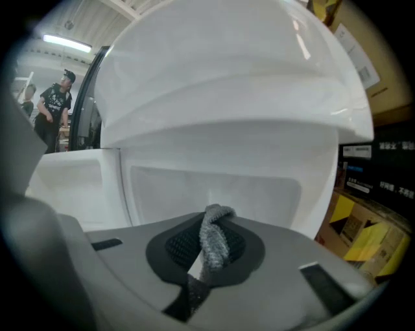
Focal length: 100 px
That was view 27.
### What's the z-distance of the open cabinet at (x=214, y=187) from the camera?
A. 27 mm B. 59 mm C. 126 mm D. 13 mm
C

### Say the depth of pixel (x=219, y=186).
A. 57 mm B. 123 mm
B

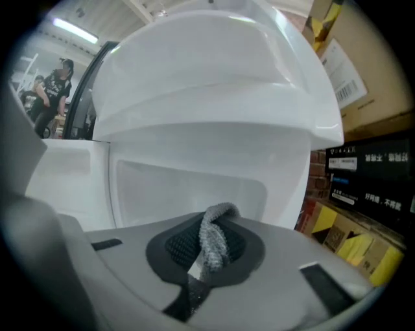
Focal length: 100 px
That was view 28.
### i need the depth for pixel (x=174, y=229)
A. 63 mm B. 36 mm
A

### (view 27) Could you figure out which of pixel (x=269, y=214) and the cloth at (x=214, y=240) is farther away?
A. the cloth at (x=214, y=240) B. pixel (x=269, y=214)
B

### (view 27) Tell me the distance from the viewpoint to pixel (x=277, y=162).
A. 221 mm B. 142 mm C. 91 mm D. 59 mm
C

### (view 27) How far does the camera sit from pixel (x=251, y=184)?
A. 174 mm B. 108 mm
B

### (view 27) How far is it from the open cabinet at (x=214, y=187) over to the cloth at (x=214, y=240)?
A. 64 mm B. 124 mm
A

